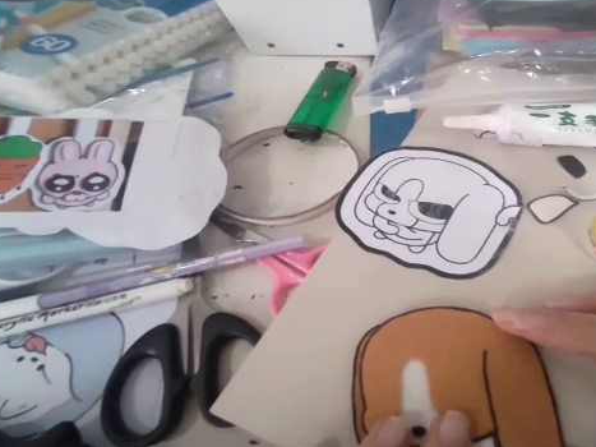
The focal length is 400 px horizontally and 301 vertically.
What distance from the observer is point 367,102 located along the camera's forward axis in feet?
0.562

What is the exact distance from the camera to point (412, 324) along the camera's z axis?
155 mm

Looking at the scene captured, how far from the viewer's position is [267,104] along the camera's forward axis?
0.851 feet

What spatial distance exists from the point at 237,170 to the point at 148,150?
0.159 ft

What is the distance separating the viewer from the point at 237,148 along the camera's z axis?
24.9cm

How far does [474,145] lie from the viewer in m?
0.183

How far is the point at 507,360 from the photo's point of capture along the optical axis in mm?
142

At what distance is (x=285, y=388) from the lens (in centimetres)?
16.3

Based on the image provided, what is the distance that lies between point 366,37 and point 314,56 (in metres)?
0.039

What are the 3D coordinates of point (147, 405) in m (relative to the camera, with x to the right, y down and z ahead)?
(-0.056, 0.095, 0.204)

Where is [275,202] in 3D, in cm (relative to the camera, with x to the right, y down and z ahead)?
(-1.1, -1.5, 22.7)

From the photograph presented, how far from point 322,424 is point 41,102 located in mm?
220

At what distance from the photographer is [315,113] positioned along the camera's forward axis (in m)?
0.228

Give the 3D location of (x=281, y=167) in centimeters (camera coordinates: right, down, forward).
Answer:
(-0.9, -4.2, 23.7)

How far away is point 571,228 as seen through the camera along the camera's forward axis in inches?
6.12
